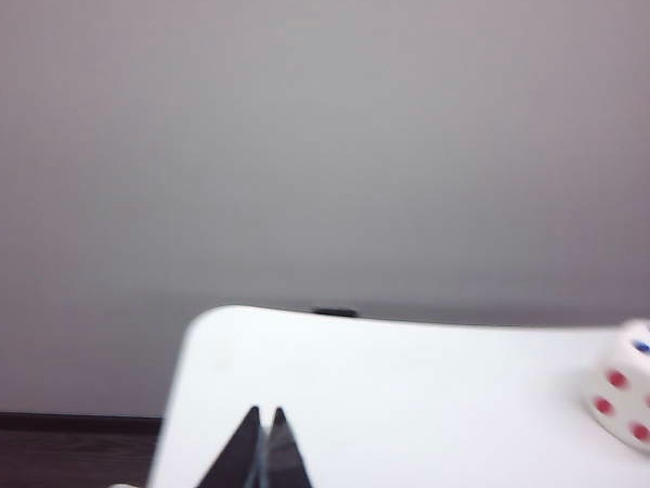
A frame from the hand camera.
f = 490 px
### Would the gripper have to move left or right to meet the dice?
right

